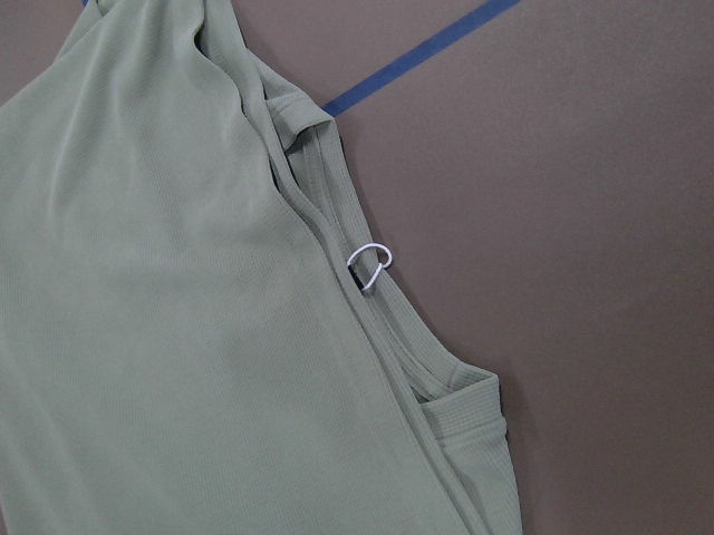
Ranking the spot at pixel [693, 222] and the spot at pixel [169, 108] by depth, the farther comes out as the spot at pixel [169, 108].
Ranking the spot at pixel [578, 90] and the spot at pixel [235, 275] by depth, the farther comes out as the spot at pixel [235, 275].
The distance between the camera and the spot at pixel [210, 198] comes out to 32 cm.
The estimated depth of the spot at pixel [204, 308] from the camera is 32 cm.
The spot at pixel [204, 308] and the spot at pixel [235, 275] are 3 cm apart.
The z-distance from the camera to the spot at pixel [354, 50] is 29 cm.
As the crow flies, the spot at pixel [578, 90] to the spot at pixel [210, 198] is 22 cm.
